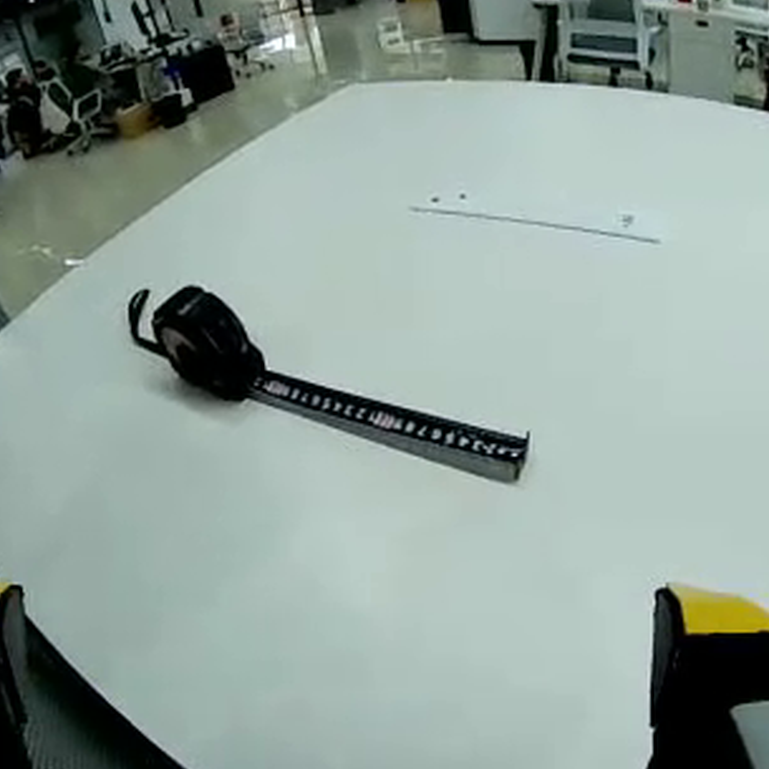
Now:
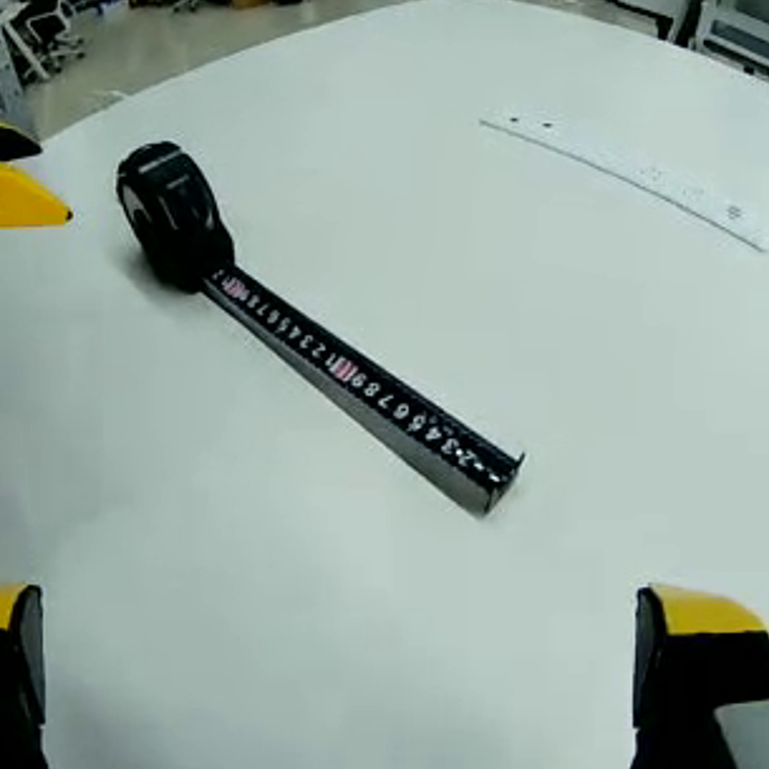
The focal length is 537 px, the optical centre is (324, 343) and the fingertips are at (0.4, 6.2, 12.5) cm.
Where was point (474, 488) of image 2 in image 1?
[504, 466]
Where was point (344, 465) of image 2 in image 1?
[407, 482]
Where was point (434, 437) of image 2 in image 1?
[465, 443]
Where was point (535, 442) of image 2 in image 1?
[532, 428]
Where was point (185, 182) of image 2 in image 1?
[221, 315]
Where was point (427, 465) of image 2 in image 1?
[466, 462]
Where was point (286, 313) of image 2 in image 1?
[325, 395]
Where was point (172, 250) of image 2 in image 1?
[220, 371]
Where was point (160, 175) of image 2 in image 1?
[198, 313]
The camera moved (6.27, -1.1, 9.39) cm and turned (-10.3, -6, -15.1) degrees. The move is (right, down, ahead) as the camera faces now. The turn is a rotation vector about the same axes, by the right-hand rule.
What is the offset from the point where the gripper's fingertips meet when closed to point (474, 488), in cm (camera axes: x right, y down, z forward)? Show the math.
In image 1: (504, 466)
Lens distortion: too large to triangulate
Depth ≈ 21.7 cm
Right of the camera ≈ 6.4 cm
Down from the camera ≈ 6.2 cm
Offset = (right, down, depth) - fingertips = (6.4, 6.2, 21.7) - (0.4, 6.2, 12.5) = (6.0, 0.0, 9.2) cm
Between the fingers? no
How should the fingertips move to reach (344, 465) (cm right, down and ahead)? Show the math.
In image 1: (407, 482)
Lens distortion: small
Corrected for the turn = (407, 482) rotated by (10.3, 6, 15.1) degrees = (435, 409)
Disparity in x = 435 - 344 = 91 px
Pixels from centre = 435 - 324 = 111 px
Depth = (focal length * move right - pixels from centre * move ahead) / disparity = (537 * 6.27 - 111 * 9.39) / 91 = (3366.99 - 1042.29) / 91 = 2324.7 / 91 = 25.5 cm
Right of the camera = (x - centre x) * depth / focal length = (344 - 324) * 25.5 / 537 = 0.9 cm
Down from the camera = (y - centre y) * depth / focal length = (465 - 343) * 25.5 / 537 = 5.8 cm
Offset = (right, down, depth) - fingertips = (0.9, 5.8, 25.5) - (0.4, 6.2, 12.5) = (0.5, -0.4, 13.0) cm
Between the fingers? no
